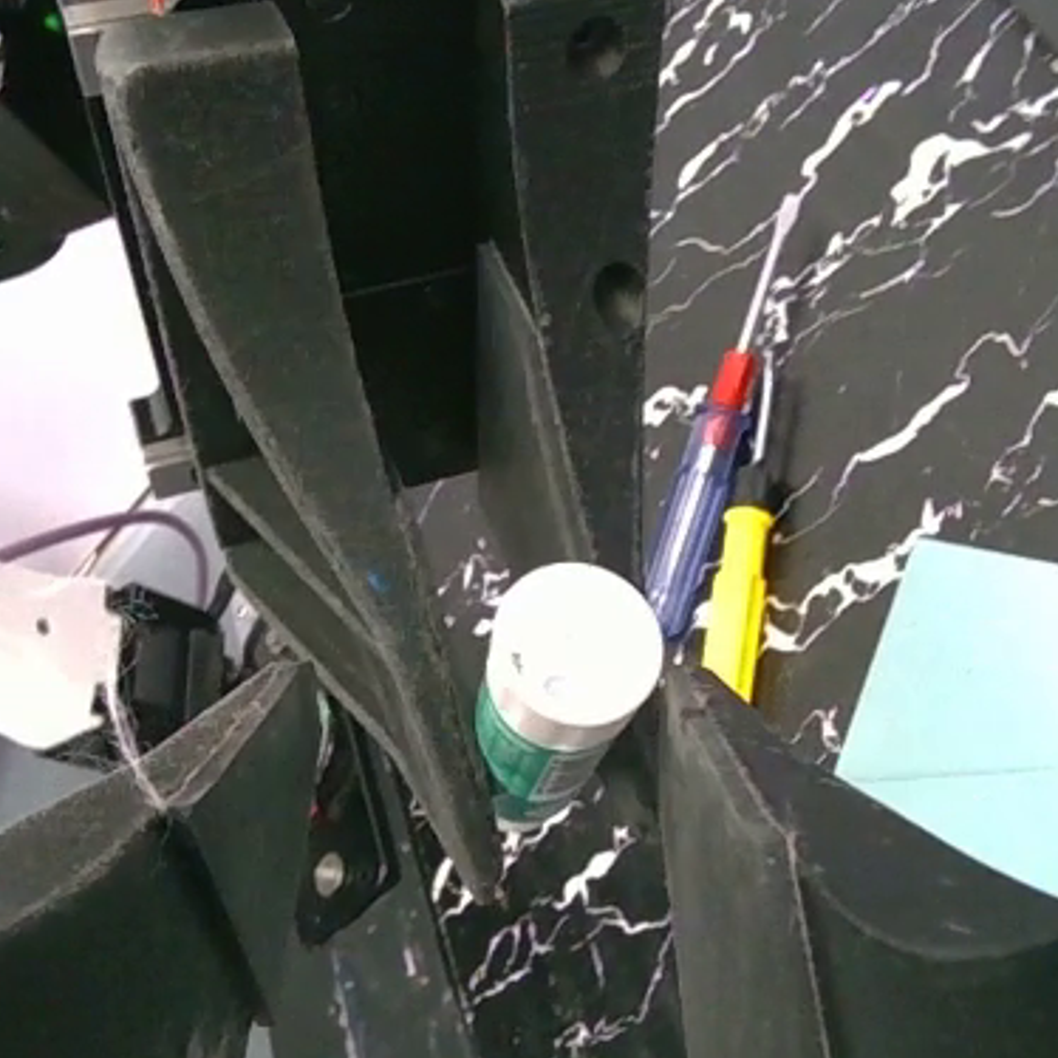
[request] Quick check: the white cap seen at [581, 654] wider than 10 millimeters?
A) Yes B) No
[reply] A
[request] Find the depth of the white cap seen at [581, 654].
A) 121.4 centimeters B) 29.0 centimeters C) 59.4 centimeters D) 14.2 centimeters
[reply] D
